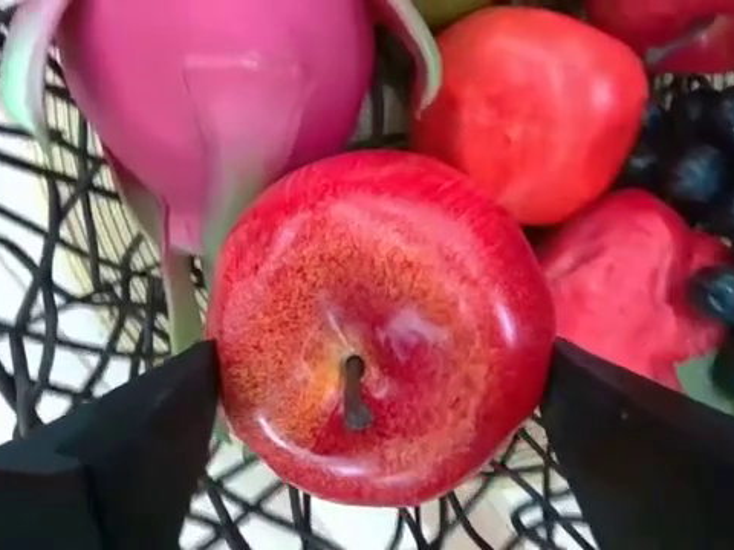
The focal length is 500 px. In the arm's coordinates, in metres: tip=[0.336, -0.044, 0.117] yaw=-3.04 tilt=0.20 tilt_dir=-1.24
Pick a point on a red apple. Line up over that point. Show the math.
Red apple: pixel (376, 323)
Going straight down, the gripper lands at: (375, 362)
Gap right in the picture ≈ -0.001 m
Gap up in the picture ≈ 0.013 m
Picture right, in the arm's axes = (cos(yaw), sin(yaw)) = (cos(-3.04), sin(-3.04)) = (-0.995, -0.101)
Picture up, in the arm's axes = (-sin(yaw), cos(yaw)) = (0.101, -0.995)
Move = gap right · picture right + gap up · picture up = -0.001 · (-0.995, -0.101) + 0.013 · (0.101, -0.995) = (0.002, -0.013) m
Target = tip + move = (0.336, -0.044) + (0.002, -0.013) = (0.338, -0.057) m
Length of the move = √(0.002² + (-0.013)²) = 0.013 m
Lined up before moving (within 0.02 m)? 0.013 < 0.02, so yes
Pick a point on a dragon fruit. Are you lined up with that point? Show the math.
Dragon fruit: pixel (208, 92)
Going straight down, the gripper lands at: (375, 362)
Gap right in the picture ≈ -0.038 m
Gap up in the picture ≈ 0.059 m
Picture right, in the arm's axes = (cos(yaw), sin(yaw)) = (cos(-3.04), sin(-3.04)) = (-0.995, -0.101)
Picture up, in the arm's axes = (-sin(yaw), cos(yaw)) = (0.101, -0.995)
Move = gap right · picture right + gap up · picture up = -0.038 · (-0.995, -0.101) + 0.059 · (0.101, -0.995) = (0.044, -0.055) m
Target = tip + move = (0.336, -0.044) + (0.044, -0.055) = (0.380, -0.099) m
Length of the move = √(0.044² + (-0.055)²) = 0.070 m
Lined up (within 0.02 m)? 0.070 ≥ 0.02, so no
